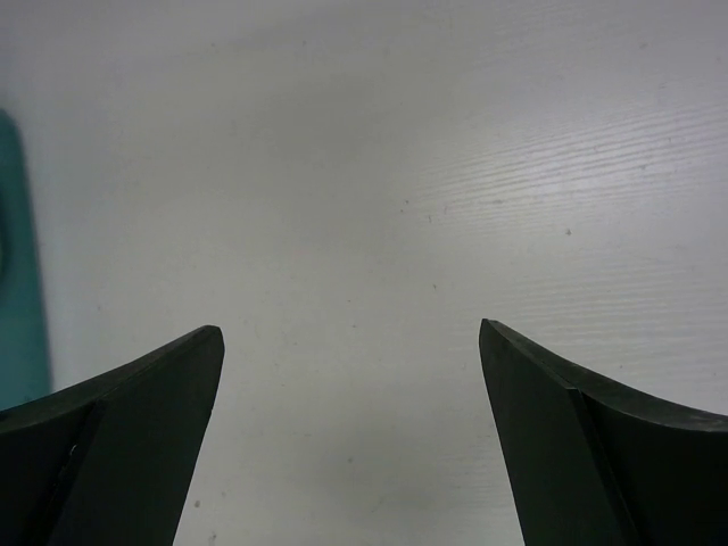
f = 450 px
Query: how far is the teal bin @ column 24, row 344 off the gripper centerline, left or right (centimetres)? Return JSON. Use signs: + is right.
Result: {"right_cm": -26.8}
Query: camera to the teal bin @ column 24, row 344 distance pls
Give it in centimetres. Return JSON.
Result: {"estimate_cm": 35.5}
